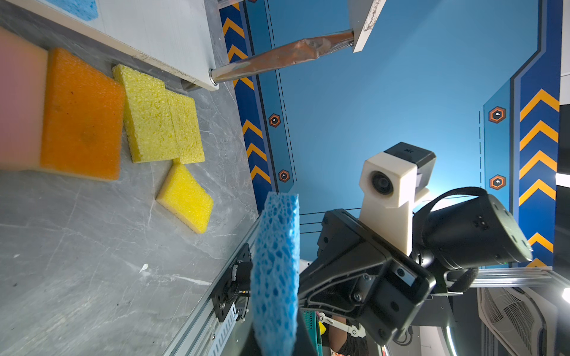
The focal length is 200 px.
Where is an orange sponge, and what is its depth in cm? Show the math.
Pixel: (84, 108)
Edge pixels: (79, 176), (87, 63)
Span in pixels = √((87 - 79)² + (176 - 63)²) = 113 px
True span ≈ 11.5 cm
Depth = focal length · true span / span in pixels = 200 · 11.5 / 113 = 20.4 cm
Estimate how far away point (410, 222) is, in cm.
16.0
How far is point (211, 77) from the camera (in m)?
0.39
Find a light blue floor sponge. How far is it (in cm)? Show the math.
Pixel: (276, 255)
Edge pixels: (251, 273), (298, 275)
Span in pixels = √((298 - 251)² + (275 - 273)²) = 47 px
True span ≈ 1.8 cm
Depth = focal length · true span / span in pixels = 200 · 1.8 / 47 = 7.7 cm
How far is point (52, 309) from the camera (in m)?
0.18
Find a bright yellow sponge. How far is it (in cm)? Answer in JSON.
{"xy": [149, 126], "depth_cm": 29.3}
